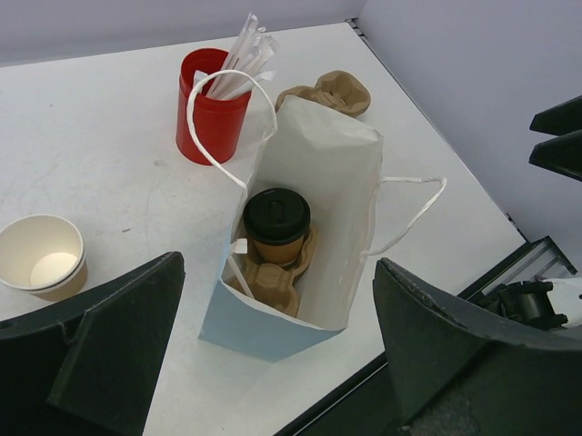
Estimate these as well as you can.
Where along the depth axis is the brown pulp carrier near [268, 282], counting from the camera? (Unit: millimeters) 498 mm
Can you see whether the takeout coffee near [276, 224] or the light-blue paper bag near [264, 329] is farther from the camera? The takeout coffee
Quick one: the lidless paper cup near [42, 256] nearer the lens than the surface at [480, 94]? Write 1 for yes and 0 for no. 1
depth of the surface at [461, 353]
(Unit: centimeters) 7.2 cm
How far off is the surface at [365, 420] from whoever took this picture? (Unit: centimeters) 50.3 cm
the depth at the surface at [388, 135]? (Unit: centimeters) 78.6 cm
